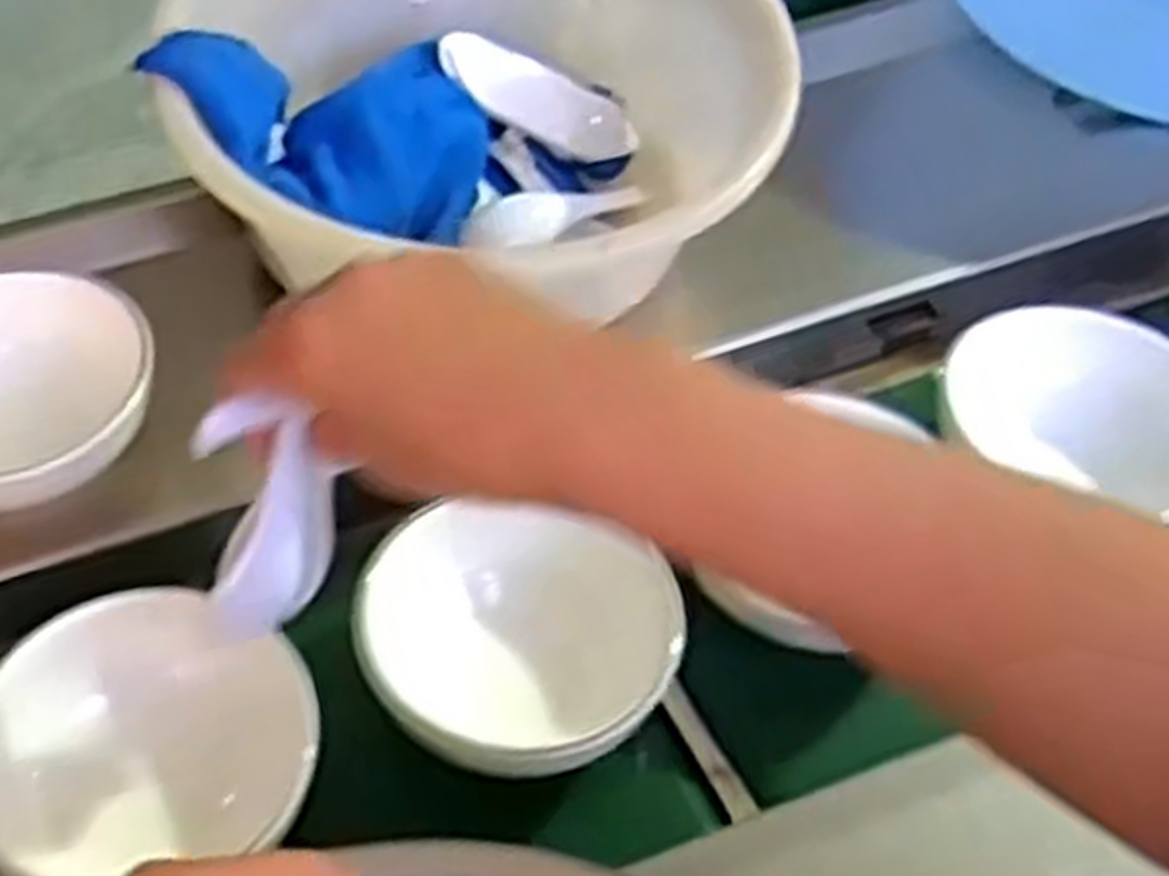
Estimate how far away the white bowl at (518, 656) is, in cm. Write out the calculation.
Endpoints: (351, 639), (686, 639)
Actual size ≈ 12.5 cm
Size in the image = 686 - 351 = 335 px
Focal length ≈ 1420 px
Depth = focal length × actual size / size in the image = 1420 × 12.5 / 335 = 53.0 cm
